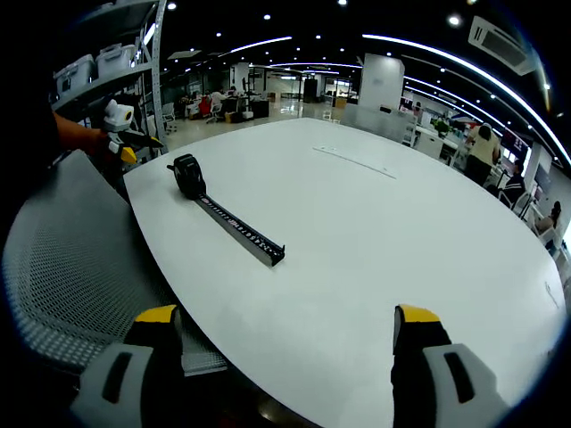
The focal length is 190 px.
Prompt: quick check: point (260, 155) or point (196, 228) closer to cam? Reply in plain English.
Response: Point (196, 228) is closer to the camera.

Prompt: quick check: point (268, 221) or point (132, 196) closer to cam? Reply in plain English.
Response: Point (268, 221) is closer to the camera.

Prompt: quick check: point (232, 344) or point (219, 115) closer to cam? Reply in plain English.
Response: Point (232, 344) is closer to the camera.

Prompt: How much is the distance from point (219, 115) to point (260, 74)? (in centimeters) Reply in plain English.
Response: It comes to 240.7 centimetres.

Prompt: Tell me the distance from the viewpoint to point (260, 74). (in centimeters) Reply in plain English.
Response: That's 500.1 centimetres.

